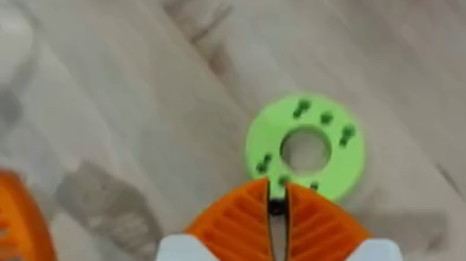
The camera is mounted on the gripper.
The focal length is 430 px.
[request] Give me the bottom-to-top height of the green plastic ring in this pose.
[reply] 0.8 in
